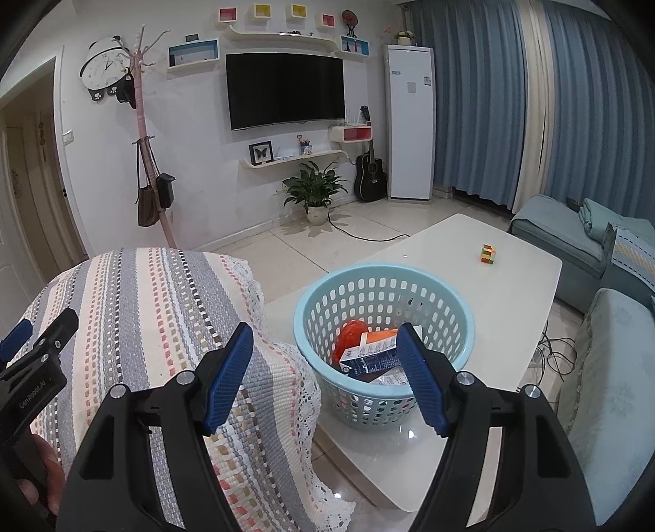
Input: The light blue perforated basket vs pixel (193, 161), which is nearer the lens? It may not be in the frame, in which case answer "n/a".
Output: The nearer one is the light blue perforated basket.
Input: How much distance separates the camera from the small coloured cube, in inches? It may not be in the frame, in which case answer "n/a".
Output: Its depth is about 34.2 in.
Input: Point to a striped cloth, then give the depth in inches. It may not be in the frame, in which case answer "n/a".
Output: (135, 311), 10.1 in
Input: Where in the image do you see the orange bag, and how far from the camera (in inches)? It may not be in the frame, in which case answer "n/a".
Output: (350, 337), 18.9 in
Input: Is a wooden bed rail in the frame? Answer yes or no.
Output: No.
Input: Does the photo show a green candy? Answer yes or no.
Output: No.
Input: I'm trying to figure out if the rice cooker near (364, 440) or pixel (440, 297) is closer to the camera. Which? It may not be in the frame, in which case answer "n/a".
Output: n/a
